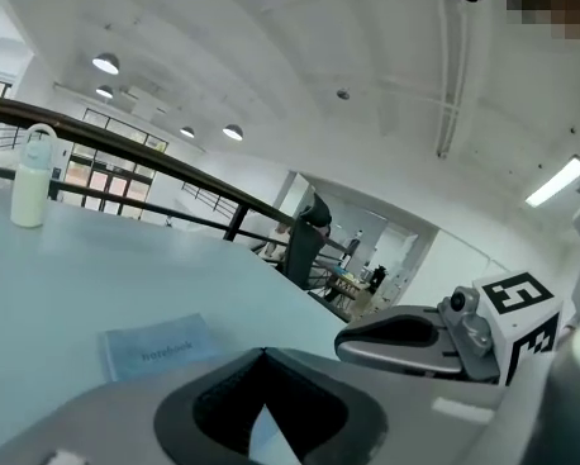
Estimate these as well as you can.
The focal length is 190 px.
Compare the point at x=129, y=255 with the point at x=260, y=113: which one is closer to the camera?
The nearer one is the point at x=129, y=255.
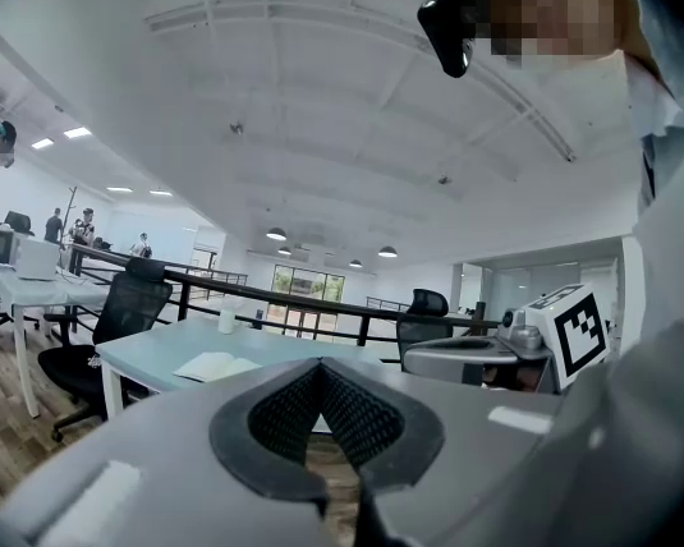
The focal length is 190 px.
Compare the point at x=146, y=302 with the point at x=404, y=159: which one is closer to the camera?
The nearer one is the point at x=146, y=302.
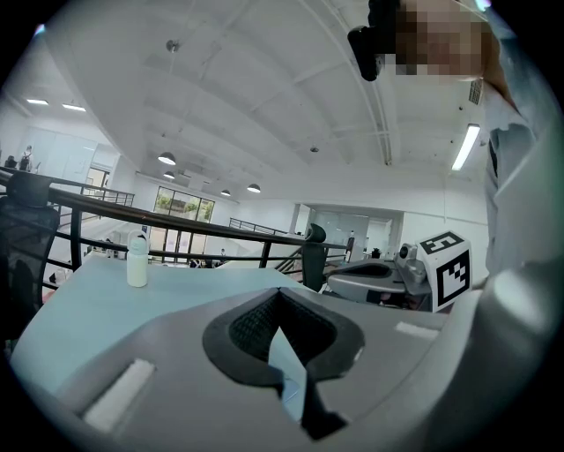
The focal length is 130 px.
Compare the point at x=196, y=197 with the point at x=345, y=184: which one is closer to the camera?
The nearer one is the point at x=345, y=184.
